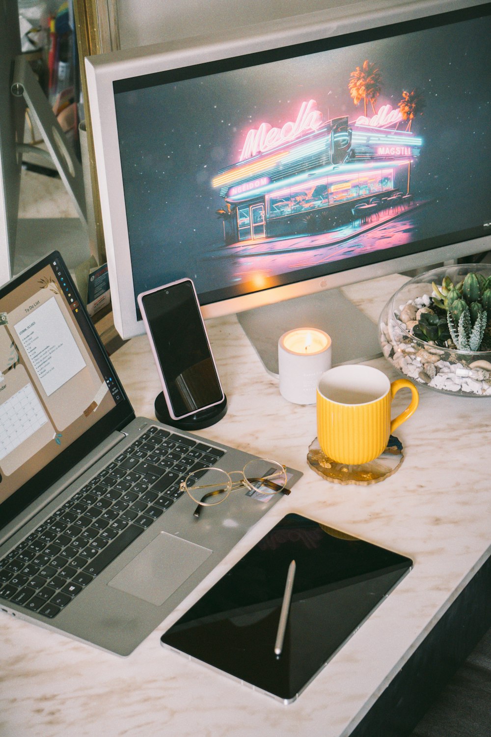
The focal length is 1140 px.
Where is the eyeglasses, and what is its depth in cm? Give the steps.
Location: (224, 482)
Endpoints: (181, 489), (286, 473)
Span in pixels = sqrt((286 - 181)**2 + (489 - 473)**2) = 106 px
Physical span ~ 12.1 cm
Depth = focal length * physical span / span in pixels = 1140 * 12.1 / 106 = 130.1 cm
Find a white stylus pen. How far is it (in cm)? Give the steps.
Location: (285, 609)
Endpoints: (277, 654), (293, 560)
Span in pixels = sqrt((293 - 277)**2 + (654 - 560)**2) = 95 px
Physical span ~ 9.6 cm
Depth = focal length * physical span / span in pixels = 1140 * 9.6 / 95 = 115.2 cm
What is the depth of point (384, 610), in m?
1.152
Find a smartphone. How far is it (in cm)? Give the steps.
Location: (180, 348)
Endpoints: (164, 284), (197, 411)
Span in pixels = sqrt((197 - 164)**2 + (411 - 284)**2) = 131 px
Physical span ~ 16.0 cm
Depth = focal length * physical span / span in pixels = 1140 * 16.0 / 131 = 139.2 cm
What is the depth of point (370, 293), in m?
1.661
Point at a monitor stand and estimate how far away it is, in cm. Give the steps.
Location: (312, 315)
Endpoints: (240, 323), (377, 330)
Span in pixels = sqrt((377 - 240)**2 + (330 - 323)**2) = 137 px
Physical span ~ 19.0 cm
Depth = focal length * physical span / span in pixels = 1140 * 19.0 / 137 = 158.1 cm
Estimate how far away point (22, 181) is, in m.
1.561
